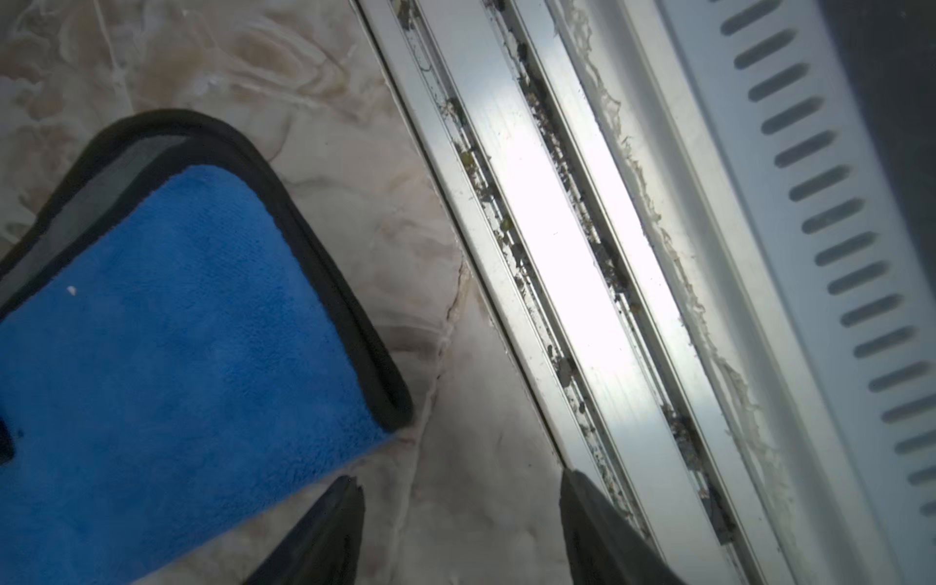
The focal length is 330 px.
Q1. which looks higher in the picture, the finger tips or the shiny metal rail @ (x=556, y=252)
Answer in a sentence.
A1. In the picture, the shiny metal rail @ (x=556, y=252) appears higher than the finger tips.

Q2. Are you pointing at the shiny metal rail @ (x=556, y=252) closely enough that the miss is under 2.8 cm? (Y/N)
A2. N.

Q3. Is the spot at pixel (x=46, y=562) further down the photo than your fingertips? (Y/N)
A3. Y.

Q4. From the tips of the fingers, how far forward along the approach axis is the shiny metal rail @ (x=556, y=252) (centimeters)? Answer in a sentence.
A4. For the fingertips to be even with the shiny metal rail @ (x=556, y=252), the arm must advance 5.7 cm.

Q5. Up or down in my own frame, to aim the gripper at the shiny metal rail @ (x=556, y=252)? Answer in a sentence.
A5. For pointing at the shiny metal rail @ (x=556, y=252), the required vertical shift in gripper coordinates is up.

